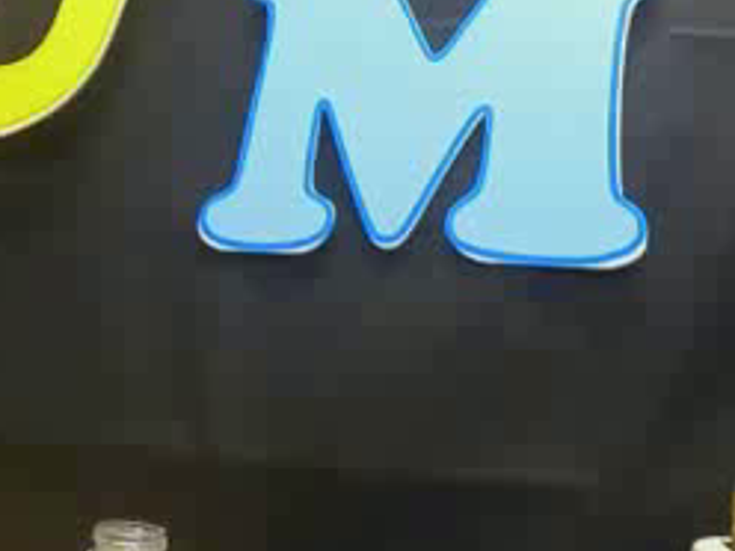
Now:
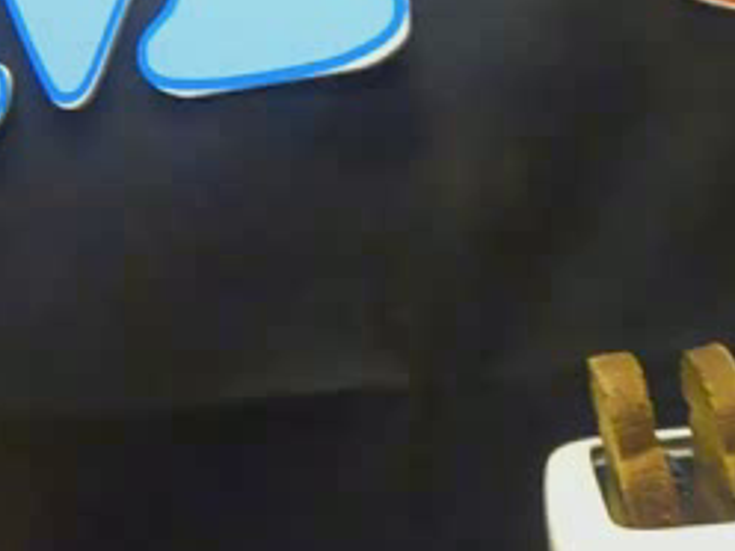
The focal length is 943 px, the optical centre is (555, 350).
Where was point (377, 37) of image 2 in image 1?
[623, 248]
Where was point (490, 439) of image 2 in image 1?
[641, 533]
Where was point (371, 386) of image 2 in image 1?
[569, 482]
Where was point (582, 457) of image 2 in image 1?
[718, 546]
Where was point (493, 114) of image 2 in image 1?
[683, 305]
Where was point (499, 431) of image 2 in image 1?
[649, 528]
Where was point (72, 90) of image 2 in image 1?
[388, 235]
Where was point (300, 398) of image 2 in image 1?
[516, 483]
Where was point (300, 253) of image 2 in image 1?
[538, 383]
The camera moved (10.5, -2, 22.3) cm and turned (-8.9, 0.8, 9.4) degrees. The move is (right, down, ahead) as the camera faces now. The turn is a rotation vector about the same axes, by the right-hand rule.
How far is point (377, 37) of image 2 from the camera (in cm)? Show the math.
In image 1: (623, 248)
Lens distortion: too large to triangulate
Estimated depth: about 44.2 cm
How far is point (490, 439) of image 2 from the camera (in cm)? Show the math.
In image 1: (641, 533)
Lens distortion: too large to triangulate
Estimated depth: about 48.4 cm
